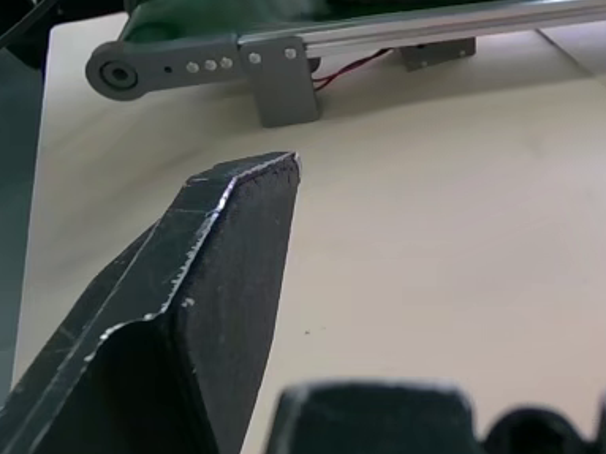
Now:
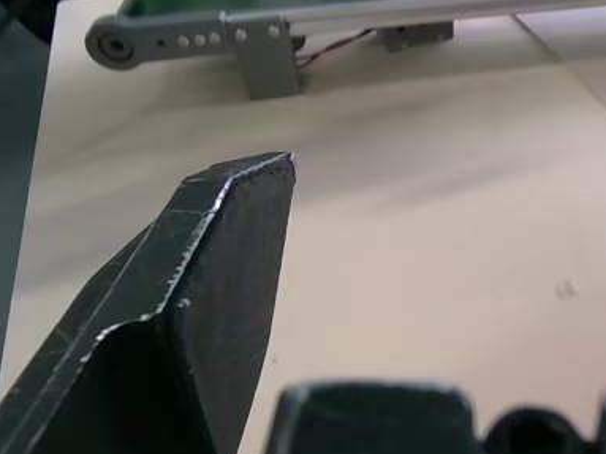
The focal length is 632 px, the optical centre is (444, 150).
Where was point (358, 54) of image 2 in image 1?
[376, 74]
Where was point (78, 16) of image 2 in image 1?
[74, 42]
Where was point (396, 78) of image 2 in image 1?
[418, 99]
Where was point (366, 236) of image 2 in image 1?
[405, 275]
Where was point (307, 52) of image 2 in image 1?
[323, 74]
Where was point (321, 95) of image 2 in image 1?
[340, 120]
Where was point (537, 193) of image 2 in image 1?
[585, 221]
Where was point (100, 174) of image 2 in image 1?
[105, 215]
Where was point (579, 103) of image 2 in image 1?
out of view
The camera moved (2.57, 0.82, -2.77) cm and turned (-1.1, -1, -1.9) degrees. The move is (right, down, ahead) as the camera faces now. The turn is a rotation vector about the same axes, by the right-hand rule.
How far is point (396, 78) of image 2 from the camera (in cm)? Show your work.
Same point in image 1: (418, 99)
Lens distortion: small
Without the rotation = (418, 99) rotated by (1.1, 1, 1.9) degrees = (431, 86)
Parallax in x = 431 - 396 = 35 px
Pixels from centre = 431 - 444 = -13 px
Depth = (focal length · move right - pixels from centre · move ahead) / parallax = (632 · 2.57 - (-13) · (-2.77)) / 35 = (1624.24 - 36.01) / 35 = 1588.23 / 35 = 45.4 cm
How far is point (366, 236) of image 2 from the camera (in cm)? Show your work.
Same point in image 1: (405, 275)
Lens distortion: small
Without the rotation = (405, 275) rotated by (1.1, 1, 1.9) degrees = (412, 261)
Parallax in x = 412 - 366 = 46 px
Pixels from centre = 412 - 444 = -32 px
Depth = (focal length · move right - pixels from centre · move ahead) / parallax = (632 · 2.57 - (-32) · (-2.77)) / 46 = (1624.24 - 88.64) / 46 = 1535.6 / 46 = 33.4 cm
